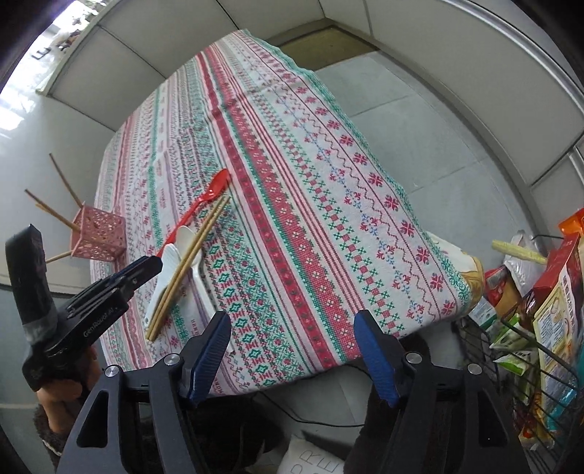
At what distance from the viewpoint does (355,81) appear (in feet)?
1.930

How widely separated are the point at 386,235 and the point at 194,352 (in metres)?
0.180

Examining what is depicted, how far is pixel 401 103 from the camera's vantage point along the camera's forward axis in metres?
0.525

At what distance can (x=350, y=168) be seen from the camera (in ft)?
0.702

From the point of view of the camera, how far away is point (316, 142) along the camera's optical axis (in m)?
0.232

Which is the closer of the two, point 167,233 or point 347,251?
point 347,251

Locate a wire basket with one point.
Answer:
(529, 346)

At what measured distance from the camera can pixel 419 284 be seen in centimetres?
17.9

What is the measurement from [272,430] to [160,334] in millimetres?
467

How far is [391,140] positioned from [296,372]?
0.607 meters

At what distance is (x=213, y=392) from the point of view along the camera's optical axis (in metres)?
0.229

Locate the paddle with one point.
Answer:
(166, 270)

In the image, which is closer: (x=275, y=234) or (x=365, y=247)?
(x=365, y=247)

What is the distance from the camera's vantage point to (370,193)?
0.669 ft

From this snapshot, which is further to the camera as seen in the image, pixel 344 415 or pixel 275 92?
pixel 344 415

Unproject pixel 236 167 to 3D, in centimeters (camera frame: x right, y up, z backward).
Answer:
(-7.3, 11.3, -26.5)

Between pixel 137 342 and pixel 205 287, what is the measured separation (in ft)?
0.614

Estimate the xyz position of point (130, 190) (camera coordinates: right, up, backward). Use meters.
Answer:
(-0.332, 0.135, -0.356)

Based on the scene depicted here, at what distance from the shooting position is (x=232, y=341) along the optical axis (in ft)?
0.767
